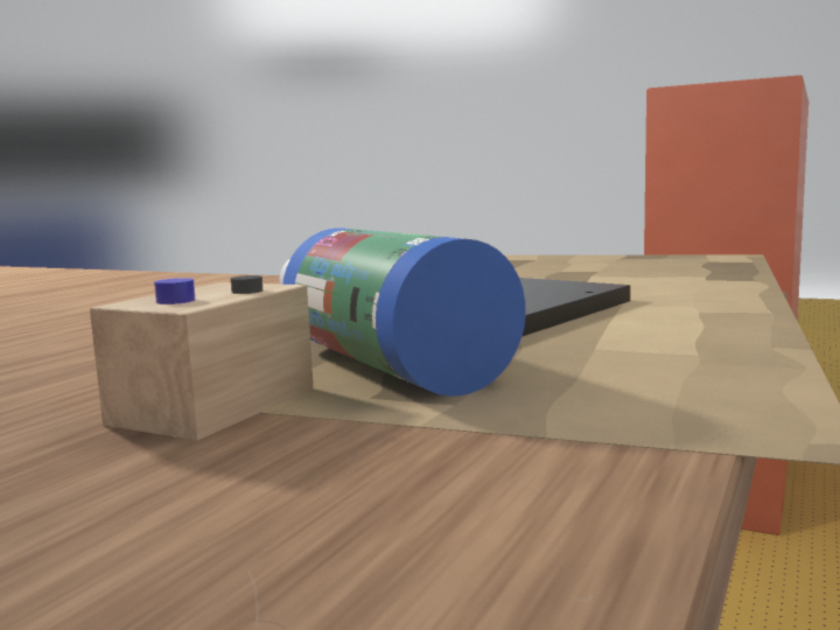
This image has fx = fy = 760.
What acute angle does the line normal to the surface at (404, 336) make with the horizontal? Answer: 0 deg
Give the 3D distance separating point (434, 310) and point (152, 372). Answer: 4.4 in
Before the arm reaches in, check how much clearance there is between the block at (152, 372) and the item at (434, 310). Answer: 0.6 in
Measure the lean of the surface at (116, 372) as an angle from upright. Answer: 0 deg
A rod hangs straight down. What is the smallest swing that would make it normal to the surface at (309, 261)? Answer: 55 deg
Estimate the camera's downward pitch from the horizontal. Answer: 10 deg
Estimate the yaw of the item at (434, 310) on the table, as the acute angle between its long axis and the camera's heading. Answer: 30 deg
